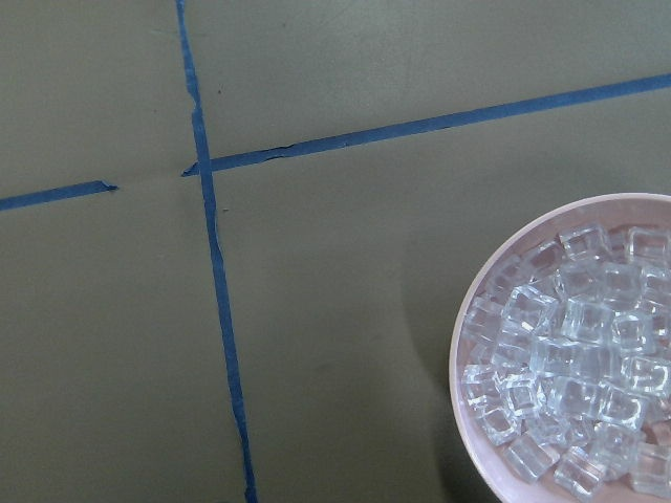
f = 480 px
Prompt: Estimate the ice at 529,460's real width, not how big it looks in the image. I need it in m. Tell me briefly.
Response: The span of the ice at 529,460 from edge to edge is 0.025 m.

Prompt: how far away is the ice at 529,460 from the camera in this shot
I need it in m. Tell me briefly.
Response: The z-distance from the camera to the ice at 529,460 is 0.309 m.

